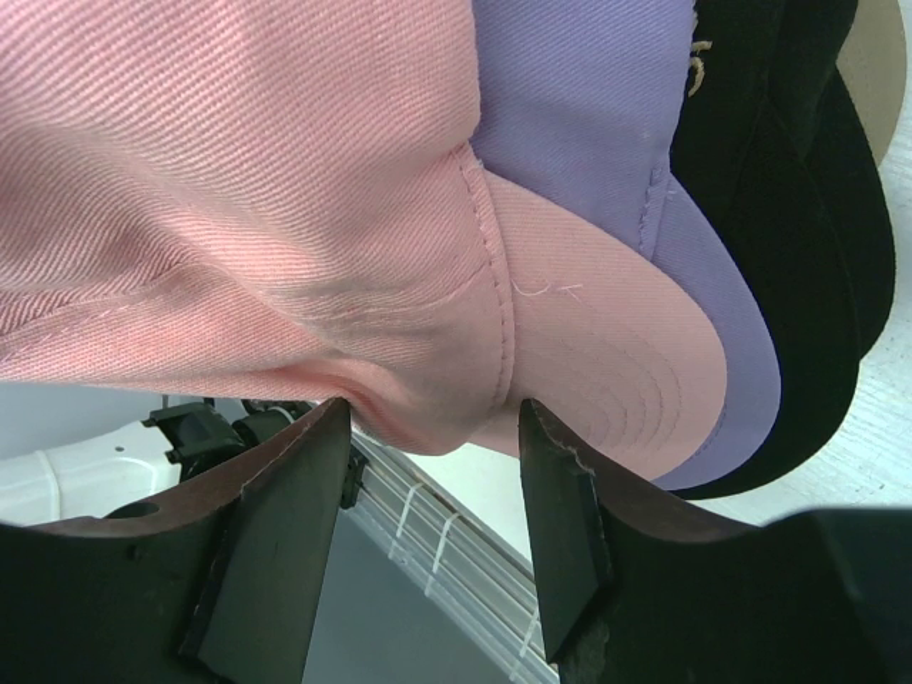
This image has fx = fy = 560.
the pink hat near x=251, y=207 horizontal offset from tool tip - left: 3 cm
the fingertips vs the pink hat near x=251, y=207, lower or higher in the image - lower
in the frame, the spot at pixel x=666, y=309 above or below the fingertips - above
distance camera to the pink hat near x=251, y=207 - 9 cm
